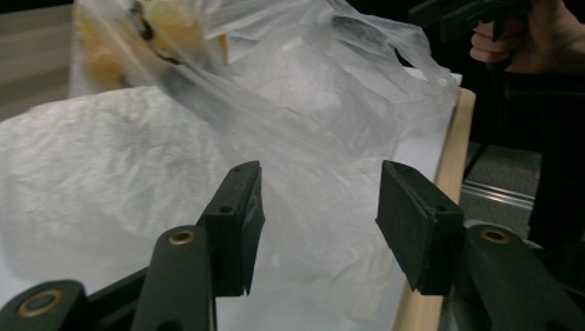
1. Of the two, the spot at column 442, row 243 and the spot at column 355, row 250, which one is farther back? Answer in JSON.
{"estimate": "spot at column 355, row 250"}
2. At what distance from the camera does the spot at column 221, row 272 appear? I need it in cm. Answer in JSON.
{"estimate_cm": 7.2}
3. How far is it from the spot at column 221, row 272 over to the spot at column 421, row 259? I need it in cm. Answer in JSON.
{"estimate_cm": 4.9}
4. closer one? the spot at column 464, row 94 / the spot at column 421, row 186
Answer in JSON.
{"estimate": "spot at column 421, row 186"}
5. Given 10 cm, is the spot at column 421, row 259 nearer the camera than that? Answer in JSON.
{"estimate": true}
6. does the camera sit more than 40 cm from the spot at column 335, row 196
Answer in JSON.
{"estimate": false}
